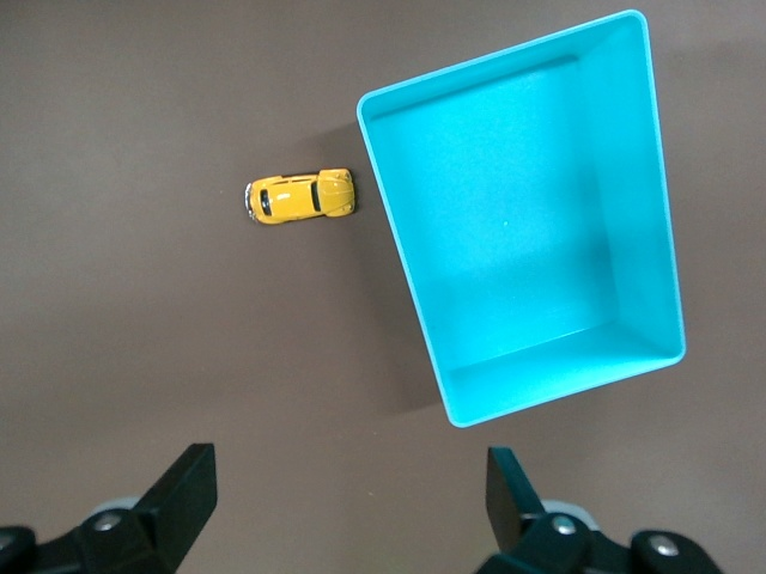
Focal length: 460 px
Operator: If someone slid the yellow beetle car farther out on the gripper's same side, would it move left or right as seen by the camera?
A: left
B: right
Robot: A
Operator: Looking at this photo directly, which side of the picture is the turquoise bin seen at <517, 156> on, left or right?
A: right
B: left
Robot: A
